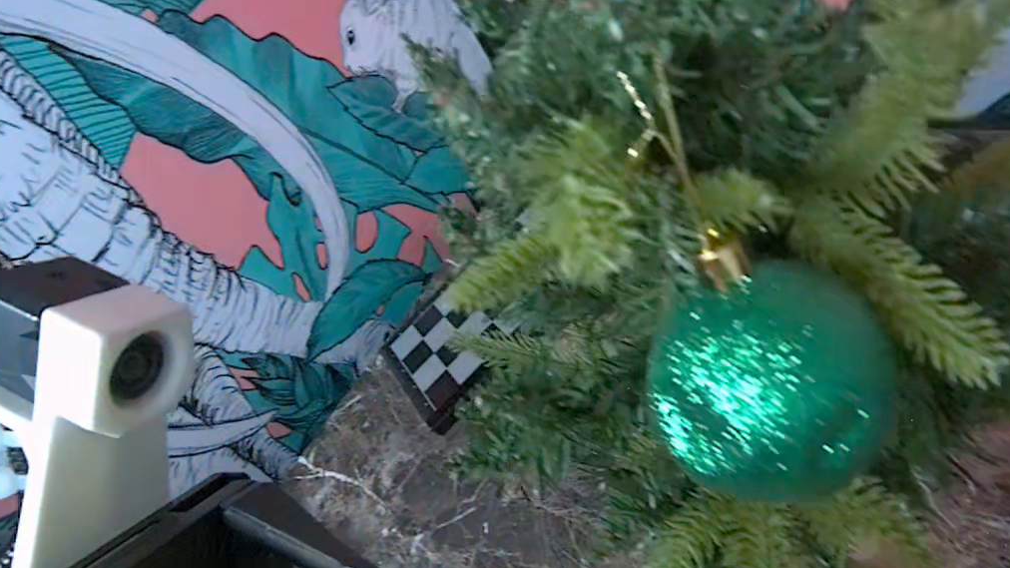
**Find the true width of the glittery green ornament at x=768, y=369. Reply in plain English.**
Side to side, the width of the glittery green ornament at x=768, y=369 is about 2.1 in.

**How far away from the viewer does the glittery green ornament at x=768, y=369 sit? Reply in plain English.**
The z-distance from the camera to the glittery green ornament at x=768, y=369 is 5.7 in.

